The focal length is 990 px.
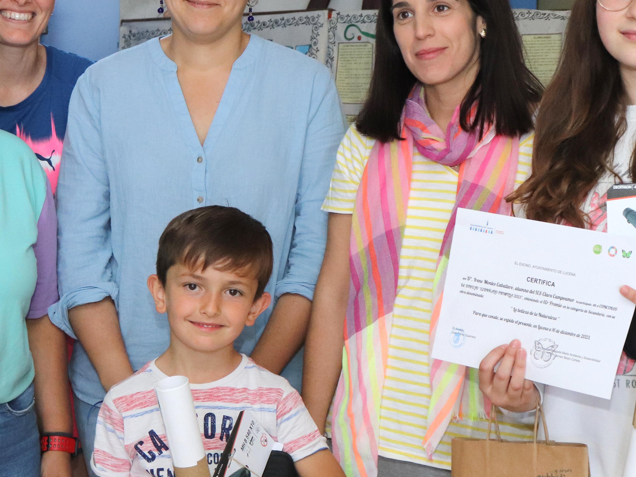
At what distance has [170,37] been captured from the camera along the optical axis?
209 cm

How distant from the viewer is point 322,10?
388cm

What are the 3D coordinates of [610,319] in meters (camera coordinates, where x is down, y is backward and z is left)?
(0.11, -1.41, -0.41)

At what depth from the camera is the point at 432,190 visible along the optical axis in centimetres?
179

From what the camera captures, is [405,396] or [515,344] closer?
[515,344]

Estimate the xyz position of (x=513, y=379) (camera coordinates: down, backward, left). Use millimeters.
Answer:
(213, -1505, -294)

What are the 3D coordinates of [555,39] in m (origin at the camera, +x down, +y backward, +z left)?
(-0.73, -3.62, -0.87)

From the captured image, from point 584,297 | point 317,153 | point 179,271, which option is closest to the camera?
point 584,297

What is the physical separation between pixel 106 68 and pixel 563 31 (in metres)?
2.12

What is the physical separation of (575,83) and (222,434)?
828 mm

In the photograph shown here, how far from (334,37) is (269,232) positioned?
6.49 ft

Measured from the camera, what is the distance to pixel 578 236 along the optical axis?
141cm

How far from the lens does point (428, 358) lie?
176cm

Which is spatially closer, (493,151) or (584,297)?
(584,297)

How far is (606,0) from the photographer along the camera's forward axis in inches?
60.5

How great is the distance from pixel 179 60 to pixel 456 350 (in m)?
0.89

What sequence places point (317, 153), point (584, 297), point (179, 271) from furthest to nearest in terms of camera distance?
1. point (317, 153)
2. point (179, 271)
3. point (584, 297)

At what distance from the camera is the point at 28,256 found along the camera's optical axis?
1.78 m

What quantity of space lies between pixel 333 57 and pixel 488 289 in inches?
95.0

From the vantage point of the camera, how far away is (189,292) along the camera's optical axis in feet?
5.53

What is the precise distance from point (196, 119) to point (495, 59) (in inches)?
24.1

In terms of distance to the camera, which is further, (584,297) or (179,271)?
(179,271)

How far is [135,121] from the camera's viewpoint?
1.97 m
